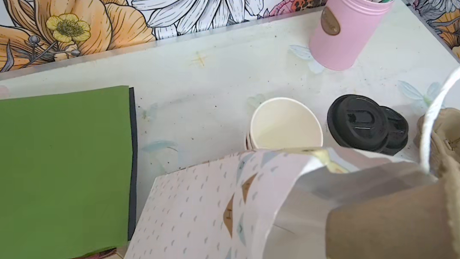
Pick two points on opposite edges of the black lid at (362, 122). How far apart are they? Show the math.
Physical span ≈ 8.4 cm
Endpoints: (327, 116), (388, 127)
Span in pixels = √((388 − 327)² + (127 − 116)²) = 62 px
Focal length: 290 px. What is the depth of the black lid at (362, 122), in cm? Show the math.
Depth = focal length × physical span ÷ span in pixels = 290 × 8.4 ÷ 62 = 39.3 cm
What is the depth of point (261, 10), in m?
0.645
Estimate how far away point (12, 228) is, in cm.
32.6
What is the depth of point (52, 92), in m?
0.465
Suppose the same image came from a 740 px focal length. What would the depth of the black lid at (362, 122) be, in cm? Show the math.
Depth = focal length × physical span ÷ span in pixels = 740 × 8.4 ÷ 62 = 100.3 cm
